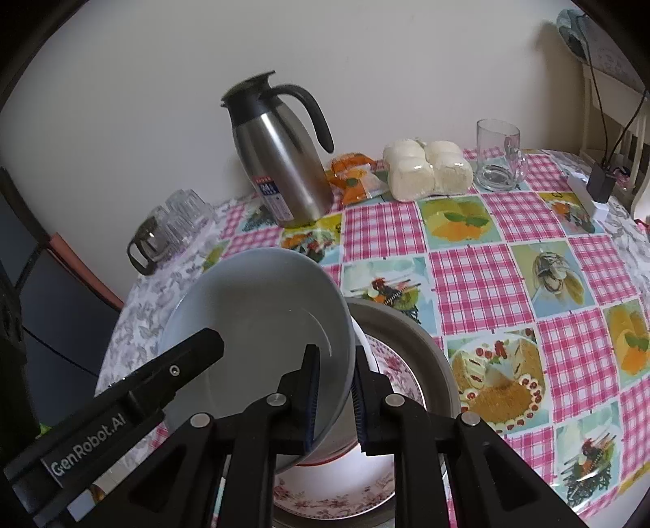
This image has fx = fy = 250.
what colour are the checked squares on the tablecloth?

They're pink and white.

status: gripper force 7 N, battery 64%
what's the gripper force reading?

7 N

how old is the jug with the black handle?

Can't tell its age from a photo.

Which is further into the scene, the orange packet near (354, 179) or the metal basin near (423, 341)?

orange packet

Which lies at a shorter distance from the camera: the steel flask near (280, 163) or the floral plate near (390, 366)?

floral plate

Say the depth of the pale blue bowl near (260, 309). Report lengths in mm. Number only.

152

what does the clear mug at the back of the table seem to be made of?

Clear glass

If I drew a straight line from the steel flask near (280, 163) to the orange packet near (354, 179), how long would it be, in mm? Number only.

129

